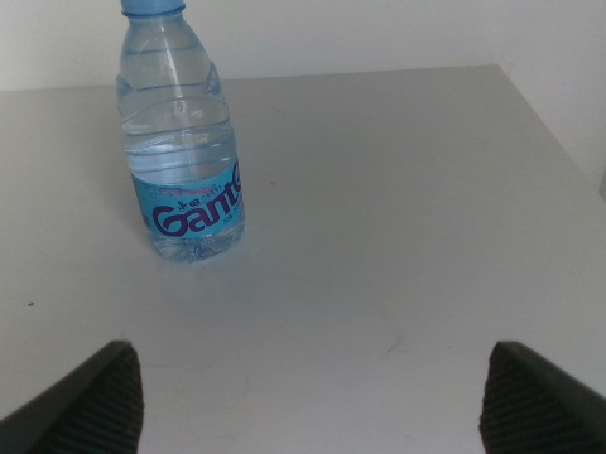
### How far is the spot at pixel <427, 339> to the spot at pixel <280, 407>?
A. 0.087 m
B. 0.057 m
A. 0.087 m

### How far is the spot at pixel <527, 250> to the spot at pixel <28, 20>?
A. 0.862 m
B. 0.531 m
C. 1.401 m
B. 0.531 m

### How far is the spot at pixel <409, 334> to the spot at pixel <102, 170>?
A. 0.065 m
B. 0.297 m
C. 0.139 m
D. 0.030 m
B. 0.297 m

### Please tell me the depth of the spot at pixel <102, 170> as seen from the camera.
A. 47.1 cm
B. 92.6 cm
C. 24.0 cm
A. 47.1 cm

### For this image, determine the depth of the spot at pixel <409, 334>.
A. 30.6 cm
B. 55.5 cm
A. 30.6 cm

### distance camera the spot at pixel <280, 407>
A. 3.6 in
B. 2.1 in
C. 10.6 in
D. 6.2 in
C. 10.6 in

